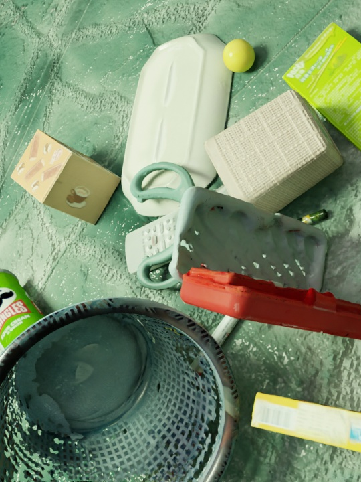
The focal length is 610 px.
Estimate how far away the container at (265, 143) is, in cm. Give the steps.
Edges: (224, 188), (325, 126)
Physical span ≈ 12.5 cm
Span in pixels = √((325 − 224)² + (188 − 126)²) = 119 px
Distance = focal length × physical span / span in pixels = 610 × 12.5 / 119 = 64.1 cm
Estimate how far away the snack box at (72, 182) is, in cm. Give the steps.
Edges: (21, 156), (107, 204)
Physical span ≈ 13.4 cm
Span in pixels = √((107 − 21)² + (204 − 156)²) = 98 px
Distance = focal length × physical span / span in pixels = 610 × 13.4 / 98 = 83.4 cm
